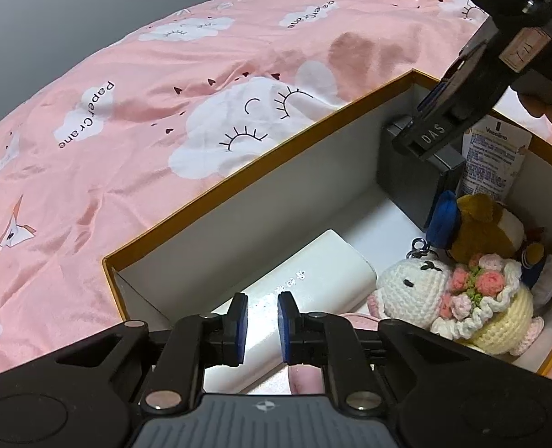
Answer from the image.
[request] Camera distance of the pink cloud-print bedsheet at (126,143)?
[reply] about 48.6cm
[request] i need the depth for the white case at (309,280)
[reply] about 26.4cm
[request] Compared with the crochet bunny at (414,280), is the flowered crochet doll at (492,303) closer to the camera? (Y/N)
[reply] Y
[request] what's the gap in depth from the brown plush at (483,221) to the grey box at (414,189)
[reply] about 7.8cm
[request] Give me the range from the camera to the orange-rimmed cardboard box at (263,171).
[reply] about 23.7cm
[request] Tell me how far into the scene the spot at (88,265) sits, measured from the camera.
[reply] about 30.1cm
